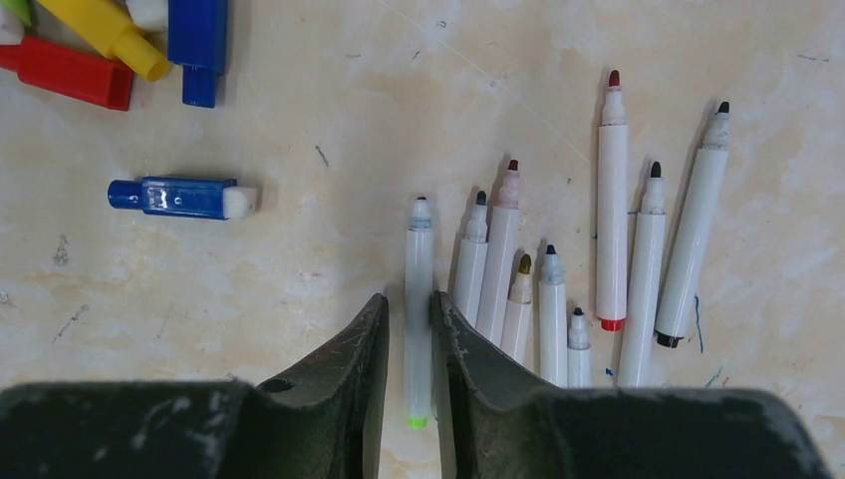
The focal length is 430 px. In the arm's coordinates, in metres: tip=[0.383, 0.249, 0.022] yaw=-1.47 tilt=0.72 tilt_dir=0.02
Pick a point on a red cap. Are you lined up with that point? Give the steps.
Red cap: pixel (57, 69)
Spot straight below the gripper: (411, 301)
Error right in the picture ≈ -0.099 m
Error up in the picture ≈ 0.071 m
Picture right, in the arm's axes = (cos(yaw), sin(yaw)) = (cos(-1.47), sin(-1.47)) = (0.101, -0.995)
Picture up, in the arm's axes = (-sin(yaw), cos(yaw)) = (0.995, 0.101)
Move = error right · picture right + error up · picture up = -0.099 · (0.101, -0.995) + 0.071 · (0.995, 0.101) = (0.061, 0.106) m
Goal = tip + move = (0.383, 0.249) + (0.061, 0.106) = (0.444, 0.355) m
Length of the move = √(0.061² + 0.106²) = 0.122 m
Lined up (within 0.02 m)? 0.122 ≥ 0.02, so no
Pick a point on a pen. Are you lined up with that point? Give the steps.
Pen: pixel (711, 157)
Spot straight below the gripper: (411, 301)
Error right in the picture ≈ 0.102 m
Error up in the picture ≈ 0.050 m
Picture right, in the arm's axes = (cos(yaw), sin(yaw)) = (cos(-1.47), sin(-1.47)) = (0.101, -0.995)
Picture up, in the arm's axes = (-sin(yaw), cos(yaw)) = (0.995, 0.101)
Move = error right · picture right + error up · picture up = 0.102 · (0.101, -0.995) + 0.050 · (0.995, 0.101) = (0.060, -0.096) m
Goal = tip + move = (0.383, 0.249) + (0.060, -0.096) = (0.443, 0.153) m
Length of the move = √(0.060² + (-0.096)²) = 0.113 m
Lined up (within 0.02 m)? 0.113 ≥ 0.02, so no
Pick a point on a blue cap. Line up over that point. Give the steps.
Blue cap: pixel (197, 25)
Spot straight below the gripper: (411, 301)
Error right in the picture ≈ -0.060 m
Error up in the picture ≈ 0.083 m
Picture right, in the arm's axes = (cos(yaw), sin(yaw)) = (cos(-1.47), sin(-1.47)) = (0.101, -0.995)
Picture up, in the arm's axes = (-sin(yaw), cos(yaw)) = (0.995, 0.101)
Move = error right · picture right + error up · picture up = -0.060 · (0.101, -0.995) + 0.083 · (0.995, 0.101) = (0.077, 0.068) m
Goal = tip + move = (0.383, 0.249) + (0.077, 0.068) = (0.460, 0.317) m
Length of the move = √(0.077² + 0.068²) = 0.103 m
Lined up already (within 0.02 m)? 0.103 ≥ 0.02, so no
